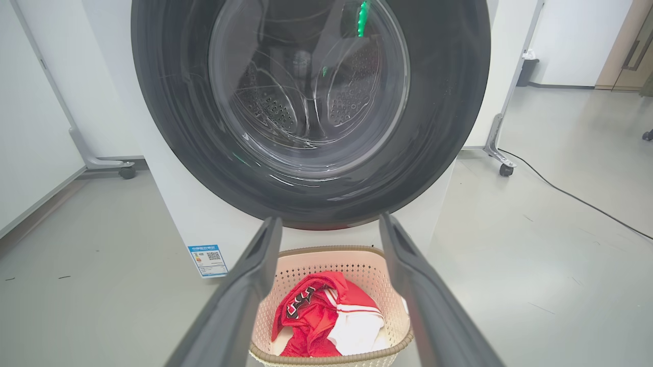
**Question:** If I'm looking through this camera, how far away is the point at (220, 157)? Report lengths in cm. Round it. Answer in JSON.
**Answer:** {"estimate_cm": 44}

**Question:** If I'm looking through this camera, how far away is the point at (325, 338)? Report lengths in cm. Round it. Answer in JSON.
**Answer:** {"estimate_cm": 46}

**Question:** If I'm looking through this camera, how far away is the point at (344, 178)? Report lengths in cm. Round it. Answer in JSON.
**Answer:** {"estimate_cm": 46}

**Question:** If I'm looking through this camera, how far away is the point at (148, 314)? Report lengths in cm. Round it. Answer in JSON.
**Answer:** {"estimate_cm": 48}

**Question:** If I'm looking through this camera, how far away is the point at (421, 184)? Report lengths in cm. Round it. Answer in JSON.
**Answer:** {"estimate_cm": 42}

